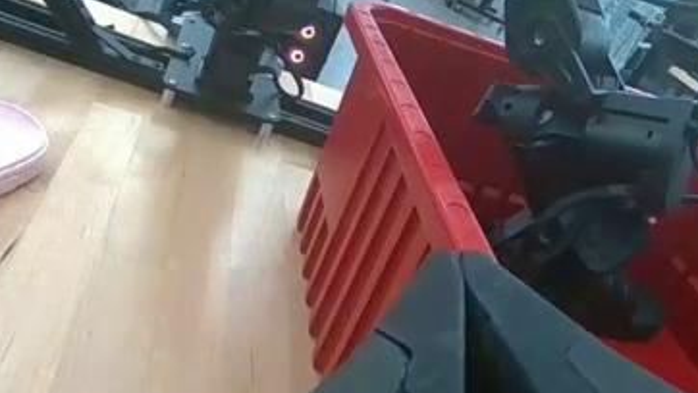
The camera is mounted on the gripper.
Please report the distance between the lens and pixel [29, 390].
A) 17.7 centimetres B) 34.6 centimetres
B
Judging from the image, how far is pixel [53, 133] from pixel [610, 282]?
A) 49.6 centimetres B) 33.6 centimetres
A
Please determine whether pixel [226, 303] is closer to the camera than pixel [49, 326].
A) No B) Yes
A
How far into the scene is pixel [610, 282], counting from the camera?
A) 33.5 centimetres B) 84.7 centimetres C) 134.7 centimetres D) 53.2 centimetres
D
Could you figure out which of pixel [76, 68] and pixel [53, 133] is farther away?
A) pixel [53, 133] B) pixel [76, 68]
B
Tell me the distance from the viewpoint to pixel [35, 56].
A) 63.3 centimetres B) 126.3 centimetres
A
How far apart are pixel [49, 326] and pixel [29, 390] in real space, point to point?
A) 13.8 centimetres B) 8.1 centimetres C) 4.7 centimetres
C
